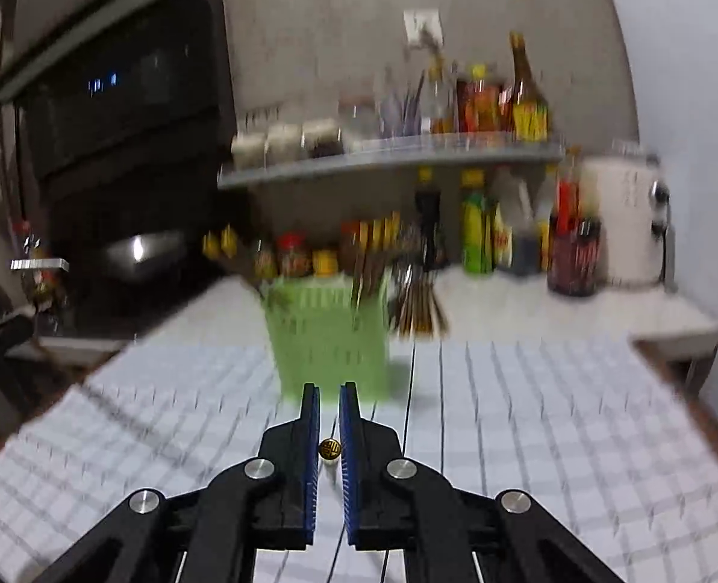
What distance separates pixel <270, 73> from the camera in inches? Leave out the unit. -> 32.5
What distance separates pixel <292, 514> from the camera in inches? Leave out the unit. -> 2.6
What distance separates pixel <256, 491> from the camera in inches? Leave out the unit. -> 2.7
What distance separates pixel <125, 48> from the camera in inches? Leave out the unit. -> 29.6
